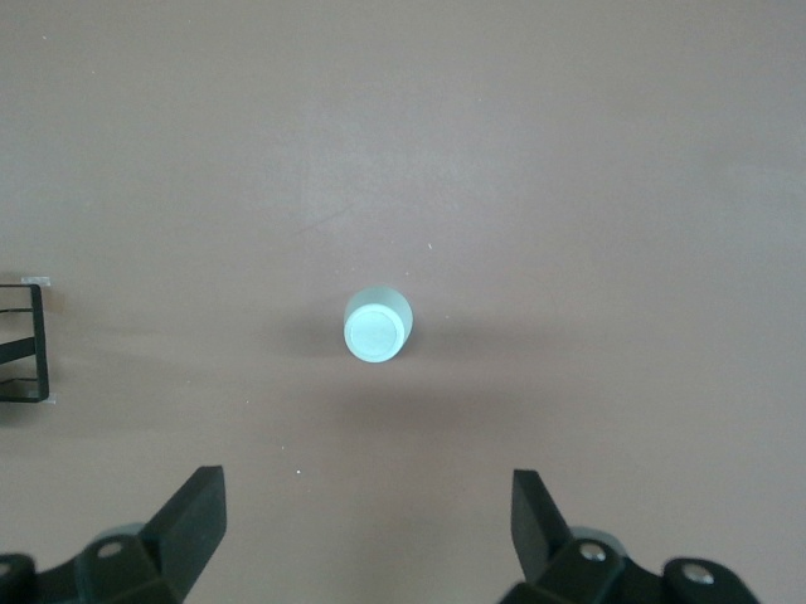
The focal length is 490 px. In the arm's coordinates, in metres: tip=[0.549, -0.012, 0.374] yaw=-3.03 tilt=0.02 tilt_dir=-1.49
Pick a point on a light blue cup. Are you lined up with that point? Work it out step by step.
Light blue cup: pixel (379, 317)
Going straight down, the gripper lands at: (391, 337)
Gap right in the picture ≈ -0.011 m
Gap up in the picture ≈ 0.018 m
Picture right, in the arm's axes = (cos(yaw), sin(yaw)) = (cos(-3.03), sin(-3.03)) = (-0.994, -0.111)
Picture up, in the arm's axes = (-sin(yaw), cos(yaw)) = (0.111, -0.994)
Move = gap right × picture right + gap up × picture up = -0.011 × (-0.994, -0.111) + 0.018 × (0.111, -0.994) = (0.013, -0.017) m
Target = tip + move = (0.549, -0.012) + (0.013, -0.017) = (0.562, -0.029) m
Distance to move = √(0.013² + (-0.017)²) = 0.021 m
Lined up (within 0.02 m)? 0.021 ≥ 0.02, so no
